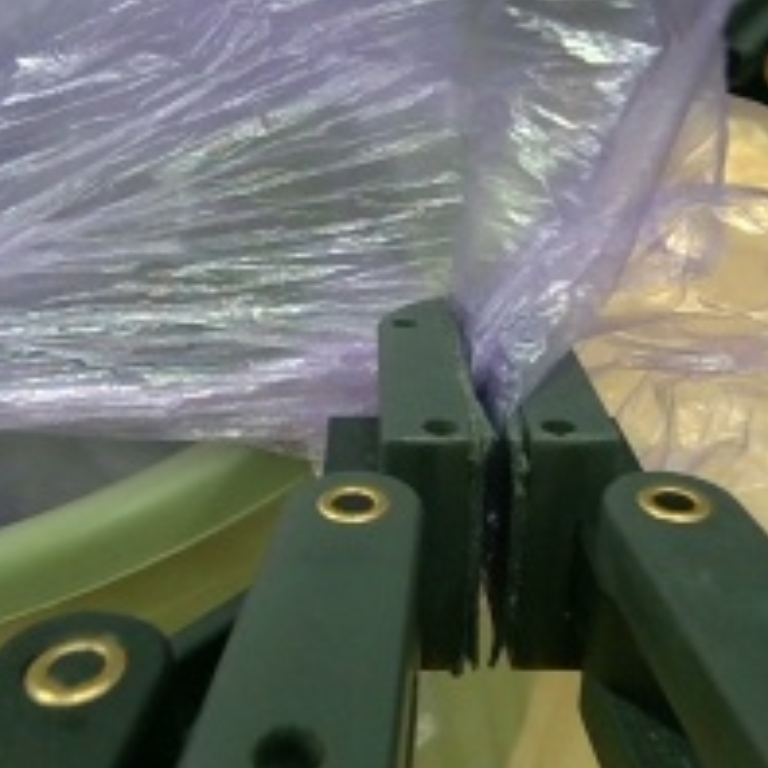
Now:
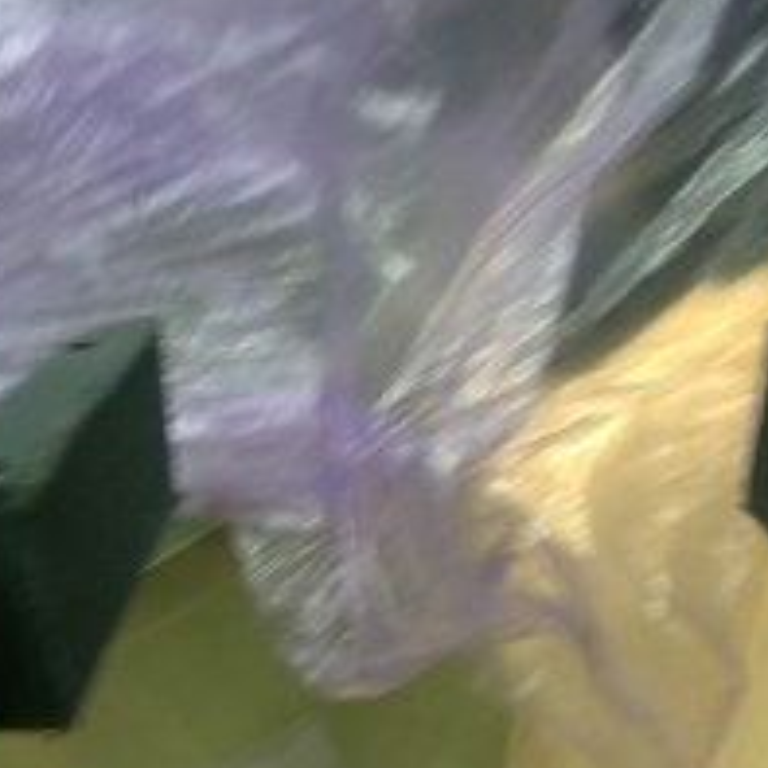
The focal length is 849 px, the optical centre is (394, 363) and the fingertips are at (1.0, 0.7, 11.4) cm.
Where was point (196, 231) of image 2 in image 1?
[336, 143]
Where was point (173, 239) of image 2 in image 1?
[309, 151]
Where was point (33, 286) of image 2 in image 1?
[148, 201]
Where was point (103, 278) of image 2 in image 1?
[228, 194]
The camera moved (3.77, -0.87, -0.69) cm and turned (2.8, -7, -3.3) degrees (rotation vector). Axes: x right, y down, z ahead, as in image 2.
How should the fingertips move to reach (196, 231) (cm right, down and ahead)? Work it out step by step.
In image 1: (336, 143)
Lens distortion: small
With the camera's turn undone = (336, 143) rotated by (-2.8, 7, 3.3) degrees = (451, 187)
Parallax in x = 451 - 196 = 255 px
Pixels from centre = 451 - 394 = 57 px
Depth = (focal length × move right - pixels from centre × move ahead) / parallax = (849 × 3.77 - 57 × (-0.69)) / 255 = (3200.73 - (-39.33)) / 255 = 3240.06 / 255 = 12.7 cm
Right of the camera = (x - centre x) × depth / focal length = (196 - 394) × 12.7 / 849 = -3.0 cm
Down from the camera = (y - centre y) × depth / focal length = (231 - 363) × 12.7 / 849 = -2.0 cm
Offset = (right, down, depth) - fingertips = (-3.0, -2.0, 12.7) - (1.0, 0.7, 11.4) = (-4.0, -2.7, 1.3) cm
Between the fingers? no
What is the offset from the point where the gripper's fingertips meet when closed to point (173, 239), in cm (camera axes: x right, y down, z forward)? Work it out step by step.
In image 1: (309, 151)
Lens distortion: small
With the camera's turn undone = (309, 151) rotated by (-2.8, 7, 3.3) degrees = (424, 194)
Parallax in x = 424 - 173 = 251 px
Pixels from centre = 424 - 394 = 30 px
Depth = (focal length × move right - pixels from centre × move ahead) / parallax = (849 × 3.77 - 30 × (-0.69)) / 251 = (3200.73 - (-20.7)) / 251 = 3221.43 / 251 = 12.8 cm
Right of the camera = (x - centre x) × depth / focal length = (173 - 394) × 12.8 / 849 = -3.3 cm
Down from the camera = (y - centre y) × depth / focal length = (239 - 363) × 12.8 / 849 = -1.9 cm
Offset = (right, down, depth) - fingertips = (-3.3, -1.9, 12.8) - (1.0, 0.7, 11.4) = (-4.3, -2.6, 1.4) cm
Between the fingers? no
